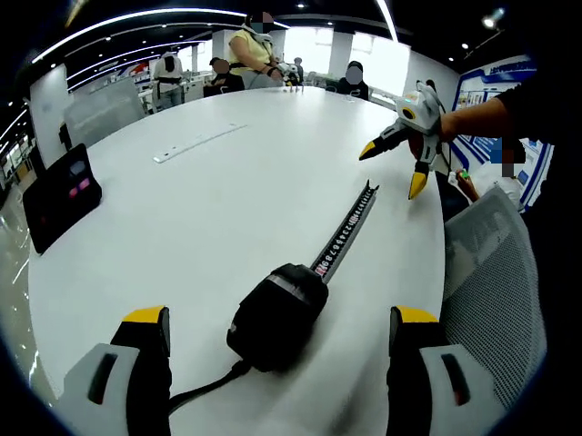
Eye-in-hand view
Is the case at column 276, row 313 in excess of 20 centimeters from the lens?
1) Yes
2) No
2)
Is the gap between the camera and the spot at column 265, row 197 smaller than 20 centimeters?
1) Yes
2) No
2)
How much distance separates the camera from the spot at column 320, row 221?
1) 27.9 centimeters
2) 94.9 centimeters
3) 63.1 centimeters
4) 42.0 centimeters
1)
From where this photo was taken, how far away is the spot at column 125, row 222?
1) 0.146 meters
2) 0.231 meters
2)
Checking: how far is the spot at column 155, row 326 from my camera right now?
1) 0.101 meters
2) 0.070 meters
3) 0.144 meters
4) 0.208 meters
2)
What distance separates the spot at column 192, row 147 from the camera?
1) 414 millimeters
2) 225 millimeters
1)
